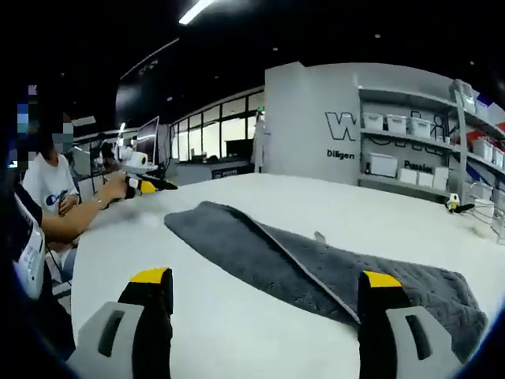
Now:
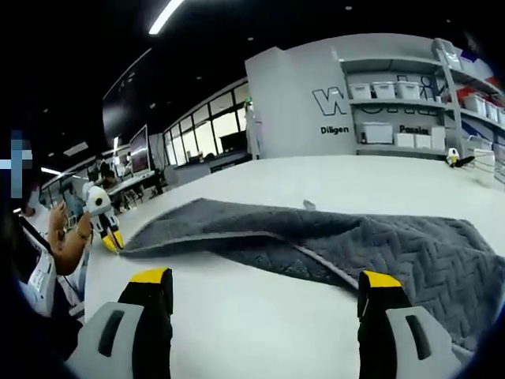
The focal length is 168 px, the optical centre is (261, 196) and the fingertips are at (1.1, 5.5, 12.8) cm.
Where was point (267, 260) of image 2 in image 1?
[277, 288]
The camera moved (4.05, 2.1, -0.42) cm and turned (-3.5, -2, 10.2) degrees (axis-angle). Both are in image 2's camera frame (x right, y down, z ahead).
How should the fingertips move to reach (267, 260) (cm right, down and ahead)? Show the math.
Same point in image 1: (277, 288)
Lens distortion: too large to triangulate
Depth ≈ 20.2 cm
Right of the camera ≈ 0.7 cm
Down from the camera ≈ 8.1 cm
From the fingertips = (right, down, depth) - fingertips = (0.7, 8.1, 20.2) - (1.1, 5.5, 12.8) = (-0.4, 2.6, 7.4) cm
Is that point where the fingertips would close? no
